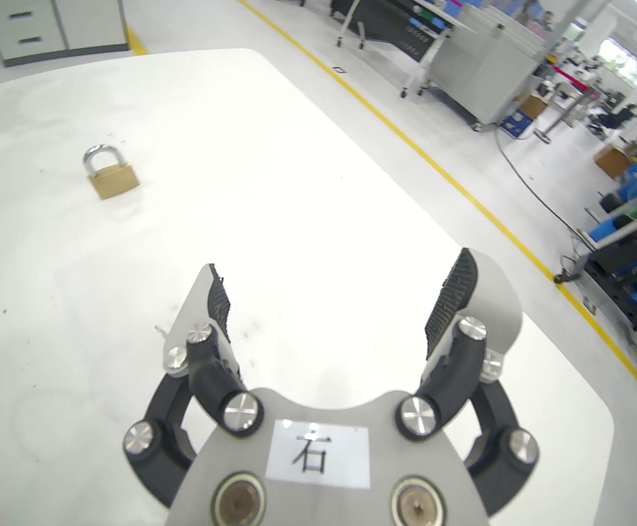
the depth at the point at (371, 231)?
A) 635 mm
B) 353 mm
B
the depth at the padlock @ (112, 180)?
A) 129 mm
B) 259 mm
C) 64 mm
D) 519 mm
B
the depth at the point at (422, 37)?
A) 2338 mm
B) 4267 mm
A
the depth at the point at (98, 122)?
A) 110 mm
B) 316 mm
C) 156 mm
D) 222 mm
B
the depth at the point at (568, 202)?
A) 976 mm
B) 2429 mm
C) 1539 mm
B
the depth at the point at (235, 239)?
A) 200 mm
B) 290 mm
B
